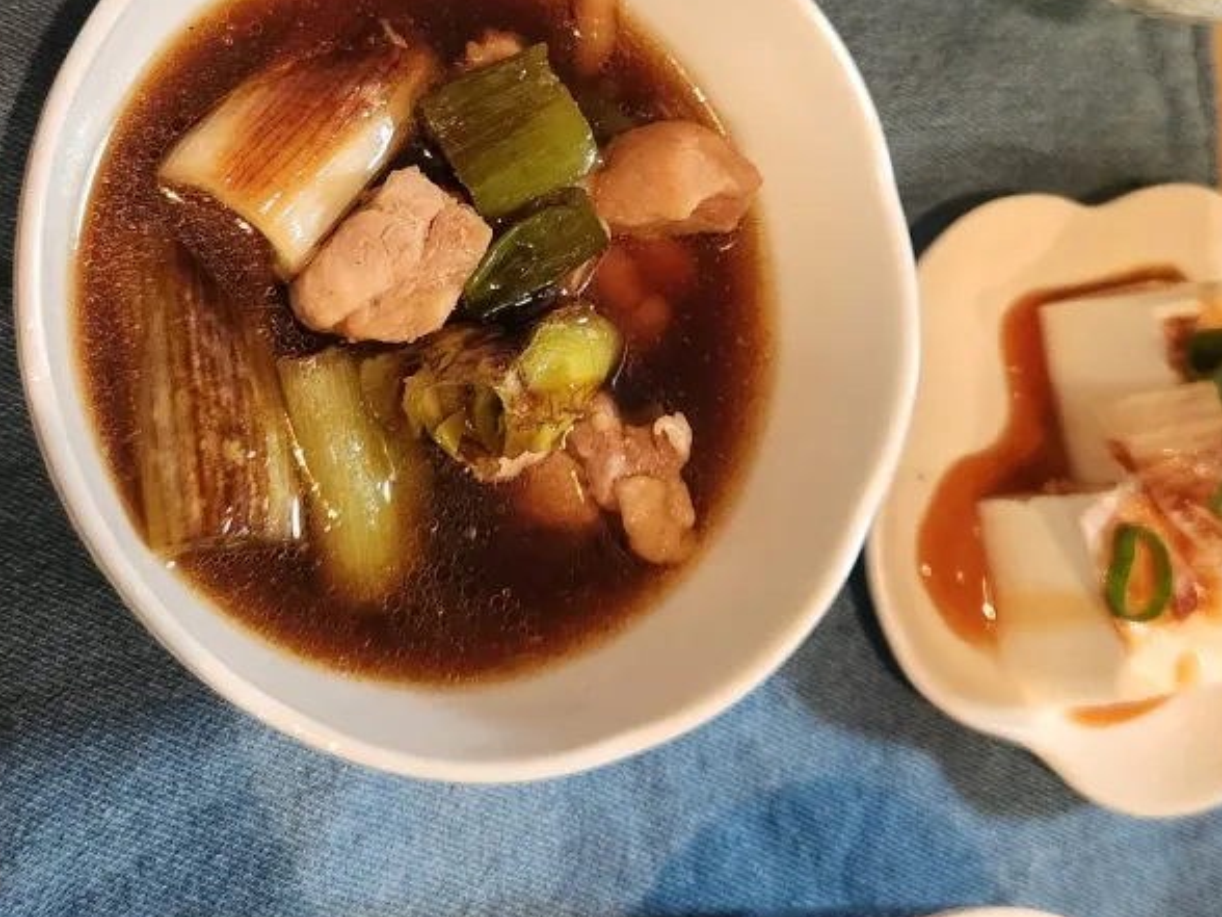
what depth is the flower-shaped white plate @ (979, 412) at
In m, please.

about 0.326 m

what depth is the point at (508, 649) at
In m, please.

about 0.278 m

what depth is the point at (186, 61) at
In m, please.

about 0.273 m

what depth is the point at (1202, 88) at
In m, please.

about 0.359 m

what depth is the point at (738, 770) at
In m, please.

about 0.304 m

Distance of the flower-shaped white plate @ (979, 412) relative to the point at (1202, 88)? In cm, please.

about 7.9 cm

